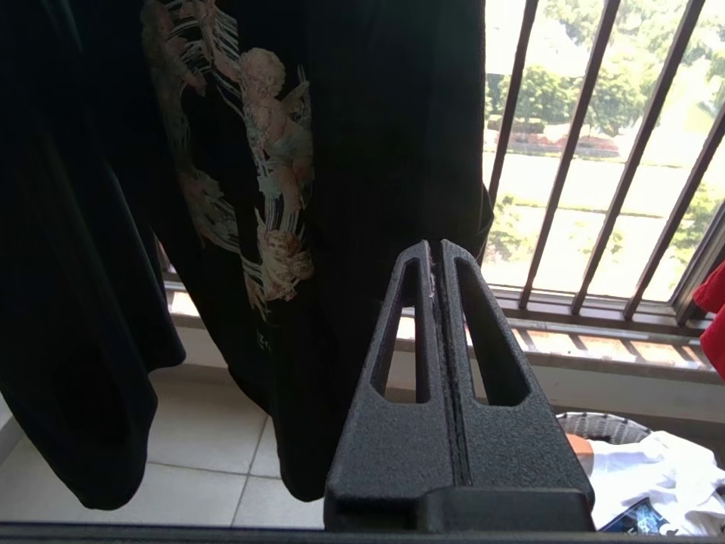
What's the depth to the surface at (x=550, y=276)?
[A] 125 cm
[B] 62 cm
Answer: A
depth from camera for the surface at (x=547, y=278)
[A] 226 cm
[B] 125 cm
Answer: B
Range to the surface at (x=272, y=520)?
[A] 55 cm
[B] 115 cm
Answer: B
Along the viewing direction, how far away is the surface at (x=498, y=175)?
[A] 154 cm
[B] 78 cm
[C] 109 cm
Answer: C
Give me the range from the camera to the surface at (x=639, y=376).
[A] 198 cm
[B] 120 cm
Answer: B
the depth at the surface at (x=622, y=321)?
[A] 398 cm
[B] 268 cm
[C] 121 cm
[D] 180 cm
Answer: C
Say how far the surface at (x=685, y=375) is from the surface at (x=498, y=175).
[A] 145 cm
[B] 69 cm
Answer: B
Along the viewing direction, how far away is the surface at (x=685, y=375)?
[A] 117 cm
[B] 63 cm
Answer: A
